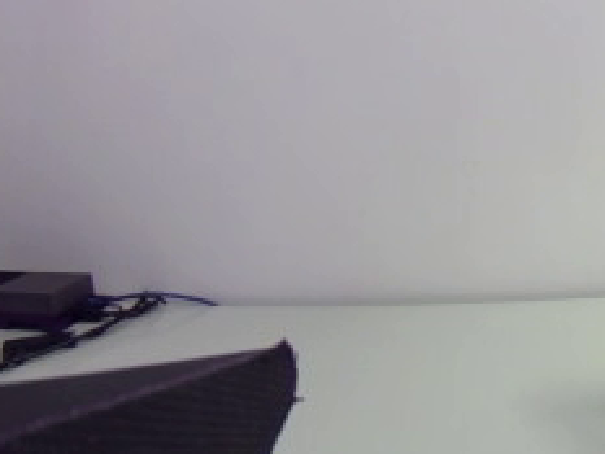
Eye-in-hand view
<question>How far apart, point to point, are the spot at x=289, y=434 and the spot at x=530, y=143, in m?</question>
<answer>0.494 metres</answer>
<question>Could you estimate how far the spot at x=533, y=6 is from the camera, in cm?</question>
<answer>69.3 centimetres</answer>
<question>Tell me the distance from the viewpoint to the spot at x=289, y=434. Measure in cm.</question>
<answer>48.4 centimetres</answer>
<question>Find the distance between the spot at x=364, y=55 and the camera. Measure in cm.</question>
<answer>75.9 centimetres</answer>
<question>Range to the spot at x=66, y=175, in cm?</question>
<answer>90.6 centimetres</answer>
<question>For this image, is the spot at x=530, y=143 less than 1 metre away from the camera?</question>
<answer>yes</answer>
